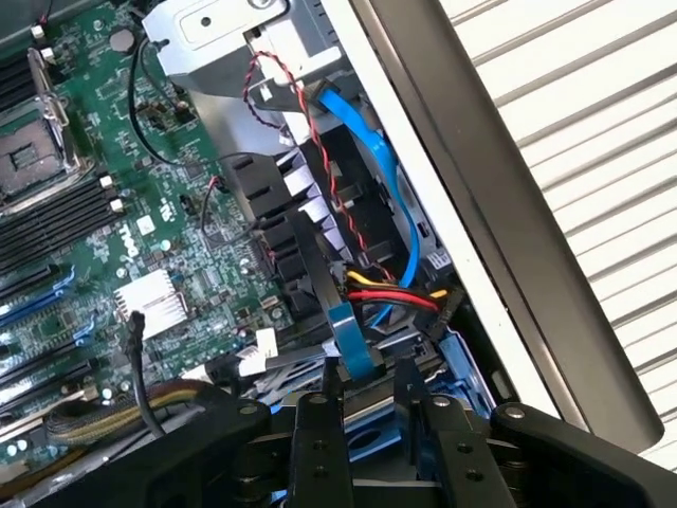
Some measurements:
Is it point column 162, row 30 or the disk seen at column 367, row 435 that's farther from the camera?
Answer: Point column 162, row 30
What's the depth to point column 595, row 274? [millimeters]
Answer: ~334 millimeters
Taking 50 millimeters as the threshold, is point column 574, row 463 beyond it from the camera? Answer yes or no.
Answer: Yes
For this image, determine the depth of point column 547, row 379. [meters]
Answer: ~0.163 meters
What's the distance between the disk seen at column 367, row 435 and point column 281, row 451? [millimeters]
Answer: ~130 millimeters
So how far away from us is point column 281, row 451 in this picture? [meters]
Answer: ~0.098 meters
